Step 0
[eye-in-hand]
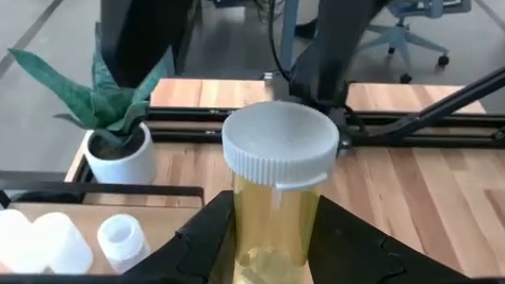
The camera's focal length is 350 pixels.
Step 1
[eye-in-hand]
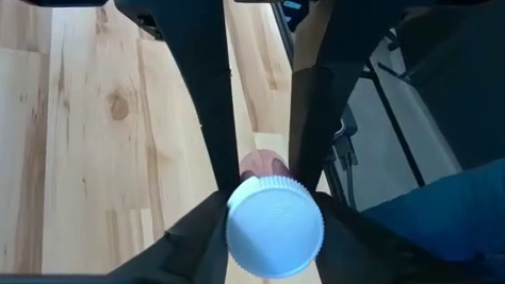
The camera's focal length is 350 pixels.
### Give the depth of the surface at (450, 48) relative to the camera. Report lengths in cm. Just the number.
209

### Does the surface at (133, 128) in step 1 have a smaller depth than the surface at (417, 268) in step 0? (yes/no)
no

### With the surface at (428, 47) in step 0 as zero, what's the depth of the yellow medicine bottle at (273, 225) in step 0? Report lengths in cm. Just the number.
-224

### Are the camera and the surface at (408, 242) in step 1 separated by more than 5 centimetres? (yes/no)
yes

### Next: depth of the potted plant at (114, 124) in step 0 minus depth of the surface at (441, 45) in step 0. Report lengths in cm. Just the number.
-205

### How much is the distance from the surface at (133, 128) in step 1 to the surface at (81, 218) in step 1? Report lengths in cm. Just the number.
10

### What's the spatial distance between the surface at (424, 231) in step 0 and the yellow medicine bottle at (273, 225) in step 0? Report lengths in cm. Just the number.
49

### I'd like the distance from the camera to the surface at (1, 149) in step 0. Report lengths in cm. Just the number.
172

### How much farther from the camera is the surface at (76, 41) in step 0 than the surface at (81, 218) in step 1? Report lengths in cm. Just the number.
216

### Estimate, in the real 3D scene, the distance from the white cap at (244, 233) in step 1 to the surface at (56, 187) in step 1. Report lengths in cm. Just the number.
26

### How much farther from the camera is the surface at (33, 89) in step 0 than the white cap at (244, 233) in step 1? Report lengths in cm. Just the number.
197

